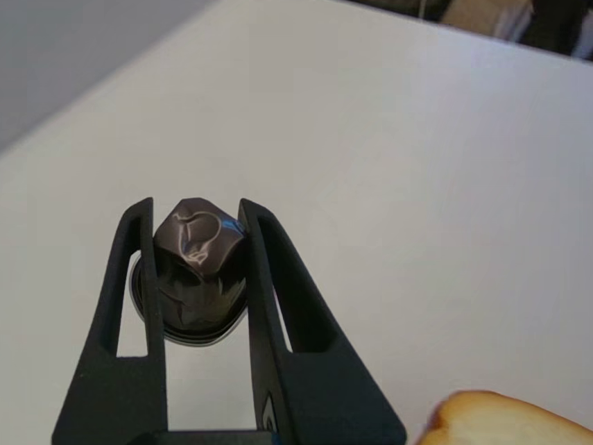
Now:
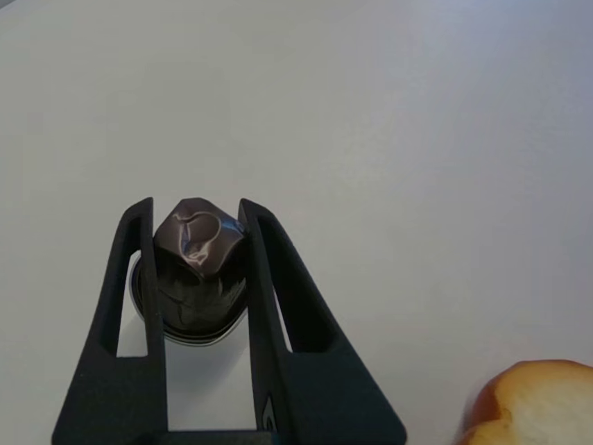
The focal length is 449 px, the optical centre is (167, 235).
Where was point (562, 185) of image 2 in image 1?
[518, 262]
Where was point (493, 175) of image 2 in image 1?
[467, 253]
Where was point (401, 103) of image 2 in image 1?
[400, 192]
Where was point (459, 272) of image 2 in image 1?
[438, 328]
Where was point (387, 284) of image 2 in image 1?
[385, 336]
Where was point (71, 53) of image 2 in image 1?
[141, 142]
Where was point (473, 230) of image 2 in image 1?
[450, 297]
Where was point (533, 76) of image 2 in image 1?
[504, 170]
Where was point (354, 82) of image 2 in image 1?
[363, 173]
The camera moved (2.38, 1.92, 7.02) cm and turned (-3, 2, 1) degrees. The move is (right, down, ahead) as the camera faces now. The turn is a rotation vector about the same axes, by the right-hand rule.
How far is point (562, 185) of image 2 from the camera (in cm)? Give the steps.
Match in image 1: (518, 262)
Lens distortion: small
With the camera's turn undone = (518, 262) rotated by (3, -2, -1) degrees = (493, 232)
Shift in x = 493 - 562 = -69 px
Pixels from centre = 493 - 167 = 326 px
Depth = (focal length · move right - pixels from centre · move ahead) / shift = (449 · 2.38 - 326 · 7.02) / (-69) = (1068.62 - 2288.52) / (-69) = -1219.9 / (-69) = 17.7 cm
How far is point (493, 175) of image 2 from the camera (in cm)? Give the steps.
Match in image 1: (467, 253)
Lens distortion: small
With the camera's turn undone = (467, 253) rotated by (3, -2, -1) degrees = (445, 224)
Shift in y = 224 - 175 = 49 px
Pixels from centre = 224 - 235 = -11 px
Depth = (focal length · move down - pixels from centre · move ahead) / shift = (449 · 1.92 - (-11) · 7.02) / 49 = (862.08 - (-77.22)) / 49 = 939.3 / 49 = 19.2 cm
